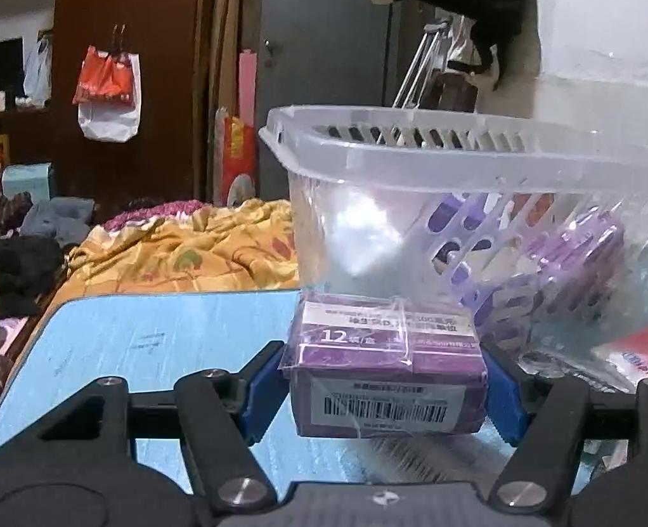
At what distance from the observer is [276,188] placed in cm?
269.3

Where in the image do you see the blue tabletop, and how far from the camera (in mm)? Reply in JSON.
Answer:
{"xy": [152, 338], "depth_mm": 275}

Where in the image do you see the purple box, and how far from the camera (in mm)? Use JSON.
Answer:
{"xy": [389, 380], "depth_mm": 125}

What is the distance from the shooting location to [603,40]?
2.946 ft

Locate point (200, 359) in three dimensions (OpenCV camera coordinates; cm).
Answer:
(-7.1, 5.4, 25.9)

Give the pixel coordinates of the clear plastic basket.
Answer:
(482, 200)

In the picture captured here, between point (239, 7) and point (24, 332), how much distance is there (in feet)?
7.397

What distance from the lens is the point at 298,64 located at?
98.05 inches

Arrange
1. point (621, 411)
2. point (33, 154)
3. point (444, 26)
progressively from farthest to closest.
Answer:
point (33, 154)
point (444, 26)
point (621, 411)

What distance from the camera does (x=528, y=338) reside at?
0.784 feet

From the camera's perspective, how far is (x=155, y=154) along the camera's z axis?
2.228 m

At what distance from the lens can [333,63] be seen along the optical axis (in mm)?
2529

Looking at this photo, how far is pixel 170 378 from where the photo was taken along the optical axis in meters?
0.241

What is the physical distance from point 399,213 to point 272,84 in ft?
8.352

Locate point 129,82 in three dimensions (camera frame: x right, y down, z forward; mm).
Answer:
(-955, -846, 2012)

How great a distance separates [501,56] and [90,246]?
130.6 cm

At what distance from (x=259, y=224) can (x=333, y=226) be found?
95.8cm

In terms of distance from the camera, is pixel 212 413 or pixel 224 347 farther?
pixel 224 347

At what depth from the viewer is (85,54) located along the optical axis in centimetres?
198.0

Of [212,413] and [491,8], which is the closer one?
[212,413]
